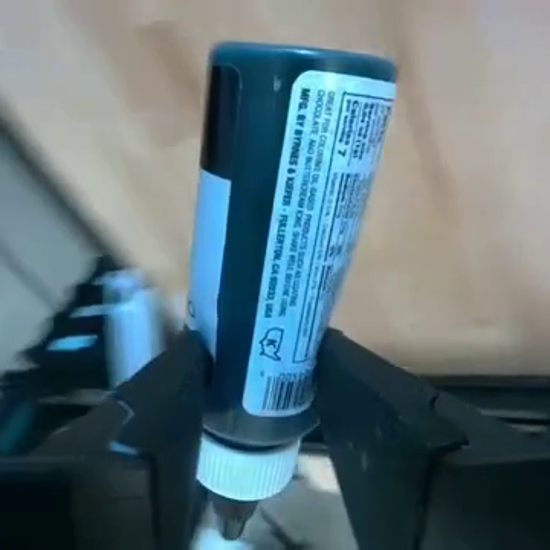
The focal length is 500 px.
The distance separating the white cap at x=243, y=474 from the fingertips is 2.4 centimeters.
